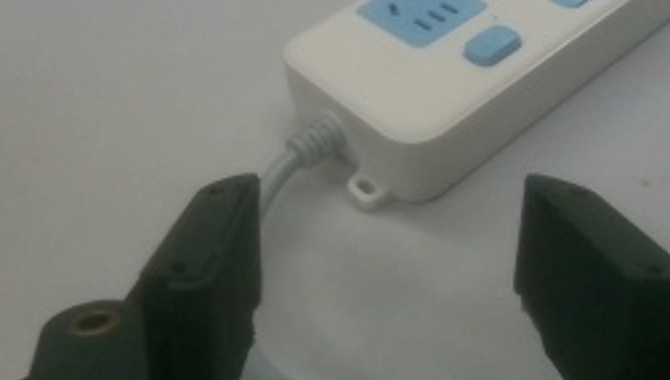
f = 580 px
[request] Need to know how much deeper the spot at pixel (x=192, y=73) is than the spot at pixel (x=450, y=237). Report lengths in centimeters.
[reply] 6.7 cm
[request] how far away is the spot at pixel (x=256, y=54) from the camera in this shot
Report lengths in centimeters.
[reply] 24.5 cm
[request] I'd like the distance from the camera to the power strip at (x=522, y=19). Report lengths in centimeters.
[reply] 19.1 cm
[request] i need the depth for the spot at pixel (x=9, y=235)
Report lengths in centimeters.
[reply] 19.9 cm
